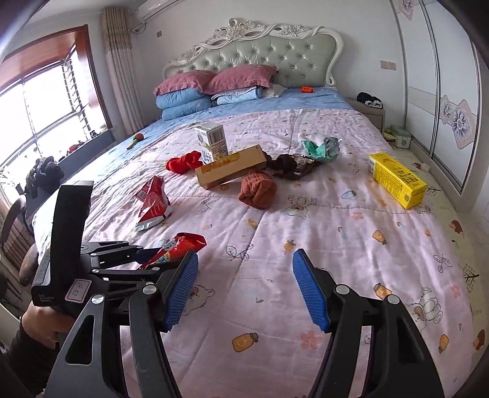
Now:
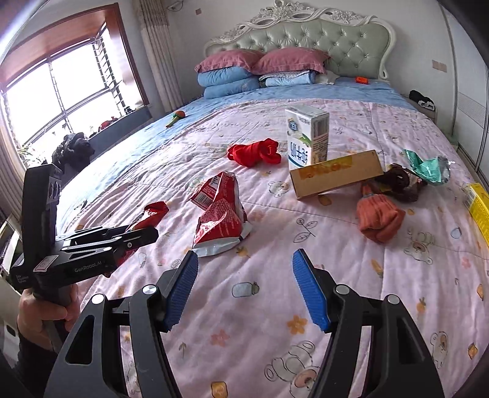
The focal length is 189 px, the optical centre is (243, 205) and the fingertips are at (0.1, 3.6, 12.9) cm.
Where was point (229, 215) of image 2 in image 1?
[157, 202]
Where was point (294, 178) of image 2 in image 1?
[198, 174]
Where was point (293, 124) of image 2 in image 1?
[200, 137]
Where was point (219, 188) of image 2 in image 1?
[151, 186]
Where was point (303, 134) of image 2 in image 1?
[206, 143]
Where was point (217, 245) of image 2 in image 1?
[149, 222]
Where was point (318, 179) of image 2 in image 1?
[213, 172]
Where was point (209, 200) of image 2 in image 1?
[146, 195]
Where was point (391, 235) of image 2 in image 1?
[269, 201]
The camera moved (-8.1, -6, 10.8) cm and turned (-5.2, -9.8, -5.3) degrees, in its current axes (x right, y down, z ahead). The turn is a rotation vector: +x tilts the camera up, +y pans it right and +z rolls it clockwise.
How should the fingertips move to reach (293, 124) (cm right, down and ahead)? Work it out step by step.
Match in image 1: (200, 137)
Lens distortion: too large to triangulate
Estimated depth: about 23.4 cm
Right of the camera: about 6.9 cm
Down from the camera: about -11.1 cm
From the fingertips = (right, down, depth) - fingertips = (6.9, -11.1, 23.4) - (0.1, 3.6, 12.9) = (6.8, -14.7, 10.5) cm
Between the fingers? no
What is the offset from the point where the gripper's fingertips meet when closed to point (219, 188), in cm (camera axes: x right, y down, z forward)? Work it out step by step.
Match in image 1: (151, 186)
Lens distortion: too large to triangulate
Estimated depth: about 23.2 cm
Right of the camera = (x - centre x) * depth / focal length = (219 - 243) * 23.2 / 189 = -2.9 cm
Down from the camera = (y - centre y) * depth / focal length = (188 - 205) * 23.2 / 189 = -2.1 cm
From the fingertips = (right, down, depth) - fingertips = (-2.9, -2.1, 23.2) - (0.1, 3.6, 12.9) = (-3.0, -5.7, 10.3) cm
Between the fingers? no
